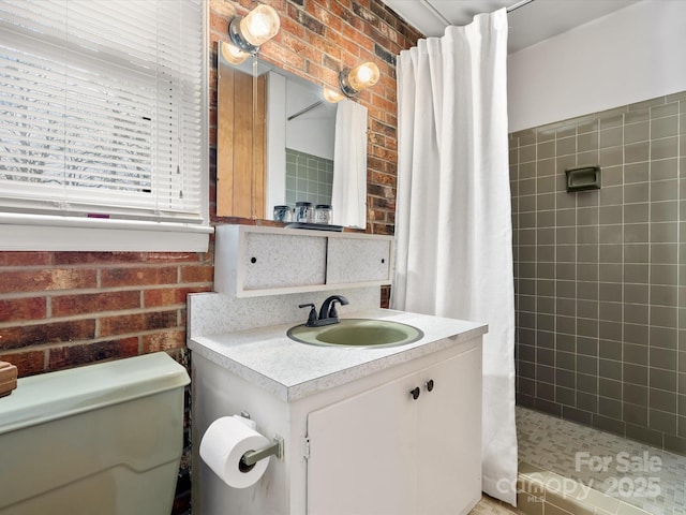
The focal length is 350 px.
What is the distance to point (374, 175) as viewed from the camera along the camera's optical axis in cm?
198

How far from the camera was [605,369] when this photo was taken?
6.94ft

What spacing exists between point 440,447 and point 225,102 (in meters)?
1.48

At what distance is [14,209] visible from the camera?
92 cm

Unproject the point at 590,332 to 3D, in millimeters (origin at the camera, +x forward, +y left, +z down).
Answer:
(2174, -1545, 466)

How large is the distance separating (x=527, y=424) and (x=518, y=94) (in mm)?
2226

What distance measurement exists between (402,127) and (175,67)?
124cm

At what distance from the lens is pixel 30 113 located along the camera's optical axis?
0.95 meters

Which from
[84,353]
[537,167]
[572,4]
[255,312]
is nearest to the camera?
[84,353]

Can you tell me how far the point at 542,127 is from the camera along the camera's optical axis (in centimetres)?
235

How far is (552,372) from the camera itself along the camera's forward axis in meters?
2.31

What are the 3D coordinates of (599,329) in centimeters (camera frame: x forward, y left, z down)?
(214, -158, 44)

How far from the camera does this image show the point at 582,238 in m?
2.20

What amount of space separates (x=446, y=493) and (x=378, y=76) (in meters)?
1.92

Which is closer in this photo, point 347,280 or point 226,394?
point 226,394

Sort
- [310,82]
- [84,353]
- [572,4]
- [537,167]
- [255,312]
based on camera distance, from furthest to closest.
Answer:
[537,167] > [572,4] > [310,82] > [255,312] > [84,353]

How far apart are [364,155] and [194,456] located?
1.56 meters

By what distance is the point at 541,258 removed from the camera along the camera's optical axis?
7.79 ft

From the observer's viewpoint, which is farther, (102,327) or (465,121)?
(465,121)

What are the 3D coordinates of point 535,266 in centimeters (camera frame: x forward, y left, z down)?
(240, -133, 6)

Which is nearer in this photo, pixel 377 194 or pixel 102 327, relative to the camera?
pixel 102 327

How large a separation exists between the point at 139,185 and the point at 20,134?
0.98 ft

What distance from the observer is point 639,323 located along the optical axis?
6.56 feet
